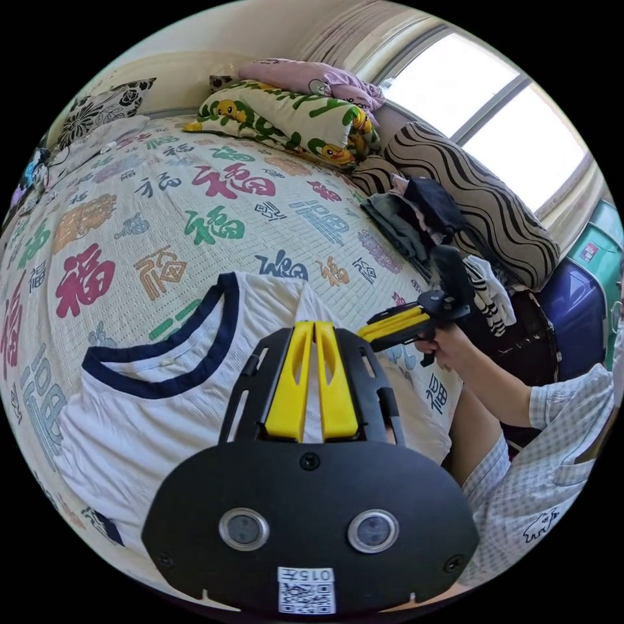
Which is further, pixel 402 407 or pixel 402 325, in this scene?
pixel 402 407

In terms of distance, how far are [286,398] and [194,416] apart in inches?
7.84

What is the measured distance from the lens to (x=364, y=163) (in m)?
0.823

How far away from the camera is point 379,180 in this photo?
0.797 metres

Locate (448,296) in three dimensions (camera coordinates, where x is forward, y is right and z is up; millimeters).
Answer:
(243, 214, 34)

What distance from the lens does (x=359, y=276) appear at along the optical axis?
1.445 ft

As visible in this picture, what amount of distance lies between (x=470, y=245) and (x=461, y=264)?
90.4 cm

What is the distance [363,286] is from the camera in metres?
0.429

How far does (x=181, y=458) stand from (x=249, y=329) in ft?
0.681

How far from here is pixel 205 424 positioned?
18.3 centimetres

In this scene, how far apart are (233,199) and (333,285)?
0.328 m

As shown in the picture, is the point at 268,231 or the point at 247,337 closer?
the point at 247,337

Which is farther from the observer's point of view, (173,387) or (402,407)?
(402,407)

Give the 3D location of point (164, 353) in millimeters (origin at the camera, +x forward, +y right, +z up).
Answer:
(192, -198, -47)

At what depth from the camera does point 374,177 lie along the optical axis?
0.806 metres

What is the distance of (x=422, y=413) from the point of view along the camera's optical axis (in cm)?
34.5

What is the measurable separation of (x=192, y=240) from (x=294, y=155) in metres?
0.868

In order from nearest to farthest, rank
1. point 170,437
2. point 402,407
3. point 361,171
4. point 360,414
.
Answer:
point 360,414, point 170,437, point 402,407, point 361,171

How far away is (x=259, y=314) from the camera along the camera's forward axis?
28.0 cm

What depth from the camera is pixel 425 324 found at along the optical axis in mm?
234

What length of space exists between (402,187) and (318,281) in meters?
0.613

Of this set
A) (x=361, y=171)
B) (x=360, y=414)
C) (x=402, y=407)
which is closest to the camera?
(x=360, y=414)

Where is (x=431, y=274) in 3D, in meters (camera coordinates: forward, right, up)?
(0.682, 0.508, 0.189)
